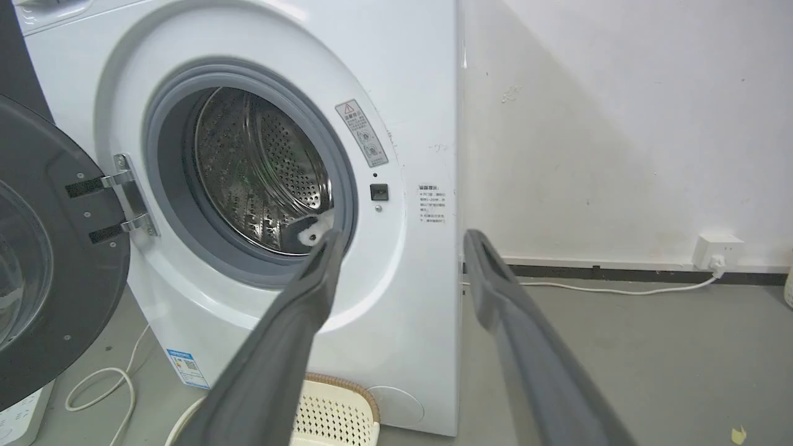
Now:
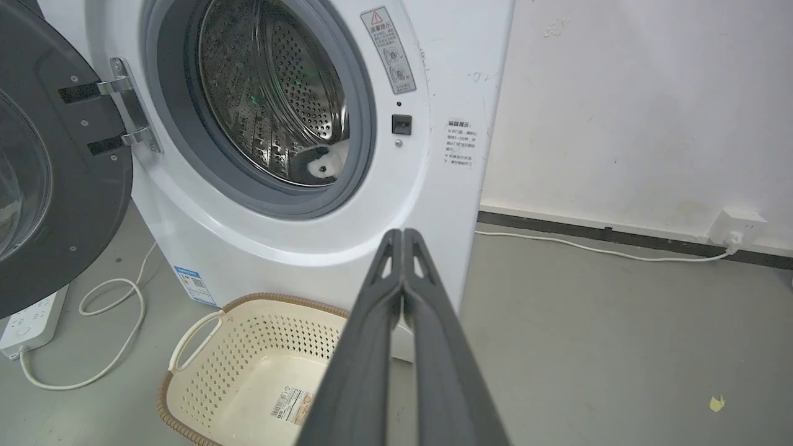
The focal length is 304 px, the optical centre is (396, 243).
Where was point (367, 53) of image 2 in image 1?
[343, 136]
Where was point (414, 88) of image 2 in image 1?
[386, 161]
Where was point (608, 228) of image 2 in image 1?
[596, 266]
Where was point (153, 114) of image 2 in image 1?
[152, 201]
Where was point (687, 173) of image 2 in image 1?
[657, 207]
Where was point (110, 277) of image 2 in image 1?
[99, 368]
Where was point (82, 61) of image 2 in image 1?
[88, 159]
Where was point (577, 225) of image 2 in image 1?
[565, 267]
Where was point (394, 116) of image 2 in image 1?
[372, 186]
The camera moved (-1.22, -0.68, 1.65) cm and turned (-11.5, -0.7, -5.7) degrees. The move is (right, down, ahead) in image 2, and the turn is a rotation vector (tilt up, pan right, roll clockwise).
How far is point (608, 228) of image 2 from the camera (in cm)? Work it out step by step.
Same point in image 1: (596, 266)
Lens distortion: small
With the camera's turn undone = (596, 266) rotated by (11.5, 0.7, 5.7) degrees = (601, 225)
Shift in x = 601 - 608 = -7 px, too small to triangulate
Depth ≈ 83.7 cm
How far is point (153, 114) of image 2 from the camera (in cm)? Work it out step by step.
Same point in image 1: (152, 201)
Lens distortion: small
With the camera's turn undone = (152, 201) rotated by (11.5, 0.7, 5.7) degrees = (153, 111)
Shift in y = 111 - 114 = -3 px, too small to triangulate
Depth ≈ 45.8 cm
